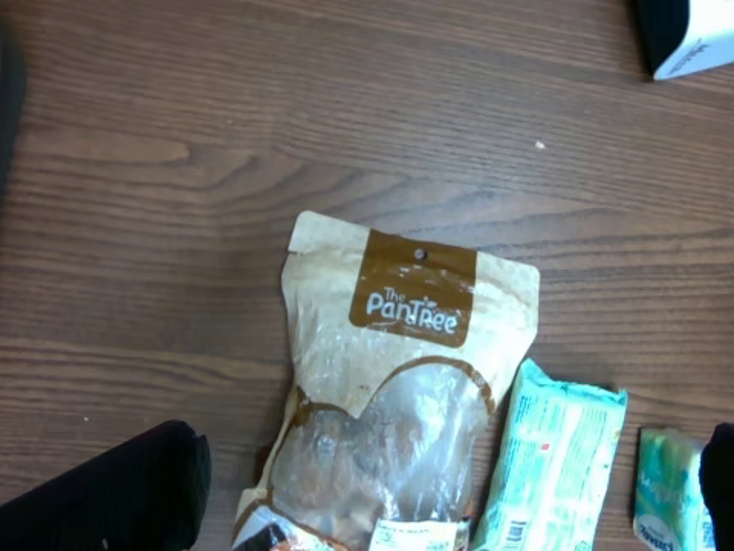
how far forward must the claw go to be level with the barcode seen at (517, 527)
5.3 inches

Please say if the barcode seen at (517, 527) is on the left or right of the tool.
Right

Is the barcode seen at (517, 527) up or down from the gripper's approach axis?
Down

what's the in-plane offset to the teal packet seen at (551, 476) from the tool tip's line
Right by 2.8 inches / down by 6.9 inches

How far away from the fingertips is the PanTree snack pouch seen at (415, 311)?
7.6 inches

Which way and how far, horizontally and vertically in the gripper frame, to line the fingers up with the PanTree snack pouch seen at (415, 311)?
Left by 0.5 inches / down by 2.8 inches

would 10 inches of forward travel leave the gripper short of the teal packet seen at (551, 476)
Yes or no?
No

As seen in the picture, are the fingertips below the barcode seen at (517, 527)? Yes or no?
No

